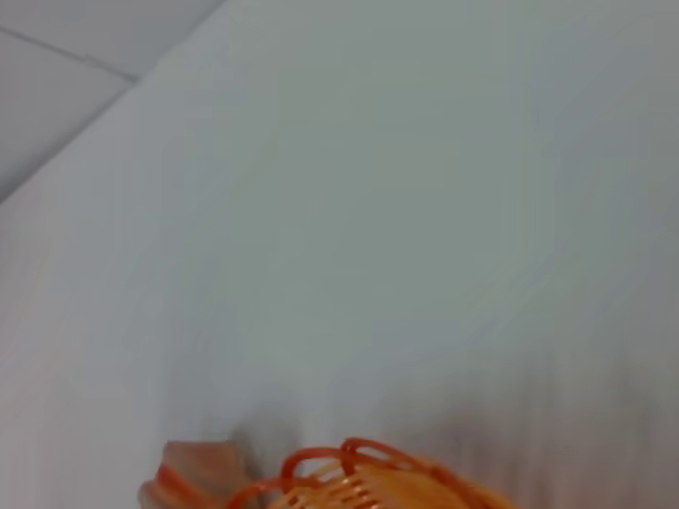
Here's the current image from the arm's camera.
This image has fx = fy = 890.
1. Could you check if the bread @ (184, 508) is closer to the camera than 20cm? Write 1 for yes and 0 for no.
0
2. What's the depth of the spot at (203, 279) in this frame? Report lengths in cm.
About 46cm
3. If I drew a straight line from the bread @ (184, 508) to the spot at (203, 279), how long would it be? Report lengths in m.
About 0.14m
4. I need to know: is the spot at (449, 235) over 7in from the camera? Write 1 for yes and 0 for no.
1
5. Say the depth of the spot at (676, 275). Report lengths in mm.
About 234mm
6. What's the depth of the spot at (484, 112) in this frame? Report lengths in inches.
About 12in
